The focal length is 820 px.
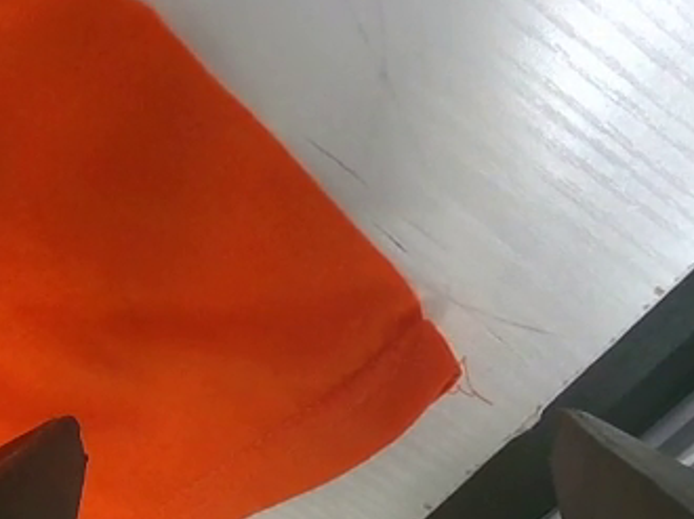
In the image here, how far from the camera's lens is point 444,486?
21.8 centimetres

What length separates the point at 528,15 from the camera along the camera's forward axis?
0.552 feet

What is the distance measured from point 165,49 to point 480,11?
63 millimetres

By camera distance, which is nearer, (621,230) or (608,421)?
(621,230)

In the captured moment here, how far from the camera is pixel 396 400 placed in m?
0.190

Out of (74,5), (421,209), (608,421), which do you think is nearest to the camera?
(74,5)

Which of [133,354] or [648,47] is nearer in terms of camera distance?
[648,47]

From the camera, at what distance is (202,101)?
0.173 m

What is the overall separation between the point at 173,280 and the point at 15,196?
3.9cm

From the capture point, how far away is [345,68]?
0.566ft

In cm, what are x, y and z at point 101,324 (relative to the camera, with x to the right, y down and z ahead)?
(-5.8, 1.6, 19.3)

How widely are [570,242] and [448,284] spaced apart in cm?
2.9

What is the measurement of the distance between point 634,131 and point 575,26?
2.6 cm

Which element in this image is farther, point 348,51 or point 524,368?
point 524,368

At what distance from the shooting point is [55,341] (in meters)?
0.195

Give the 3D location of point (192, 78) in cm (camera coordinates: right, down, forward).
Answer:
(-3.2, -3.7, 17.1)

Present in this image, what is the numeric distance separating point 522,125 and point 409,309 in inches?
1.88

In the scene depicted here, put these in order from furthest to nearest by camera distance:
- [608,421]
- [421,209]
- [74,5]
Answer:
[608,421] > [421,209] > [74,5]

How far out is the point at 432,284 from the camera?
0.193m

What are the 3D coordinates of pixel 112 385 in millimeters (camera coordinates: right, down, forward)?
(-58, 31, 200)

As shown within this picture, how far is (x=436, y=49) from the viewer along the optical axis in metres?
0.171

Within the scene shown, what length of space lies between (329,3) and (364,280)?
0.060m

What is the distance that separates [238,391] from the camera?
7.83 inches
